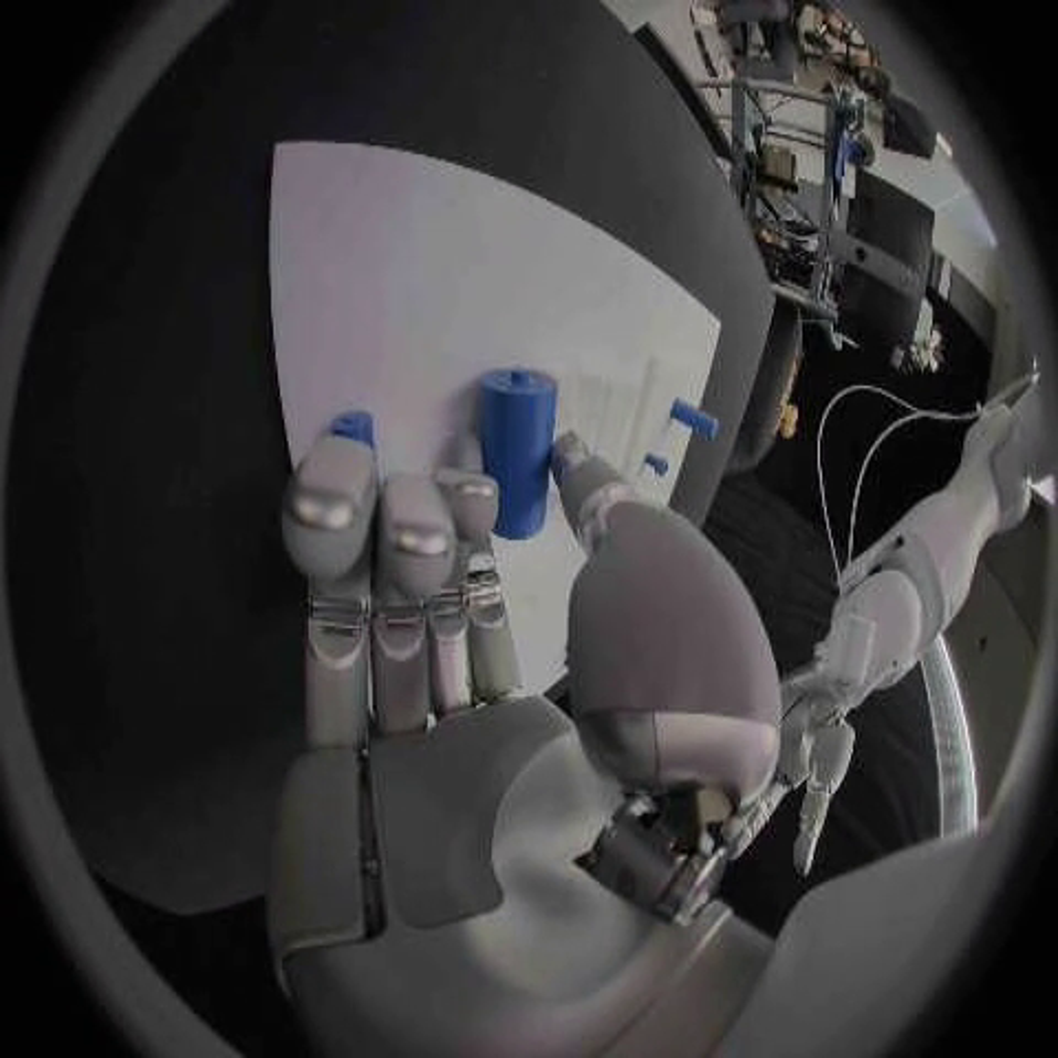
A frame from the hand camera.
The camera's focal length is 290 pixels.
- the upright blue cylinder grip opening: 3.0 cm.
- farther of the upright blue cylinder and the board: The upright blue cylinder.
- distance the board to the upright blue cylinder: 6.6 cm.
